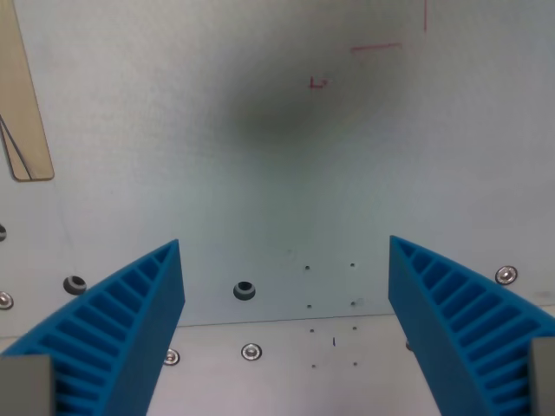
Seen from the camera, the spot at pixel 237,103 lies at a depth of 0.286 meters.
The table at 277,191 and the tan strip at 22,104 are 0.146 meters apart.
From the viewpoint of this photo, the table at 277,191 is 0.308 meters away.
The vector from the spot at pixel 51,227 to the spot at pixel 237,103 has a length of 0.135 meters.
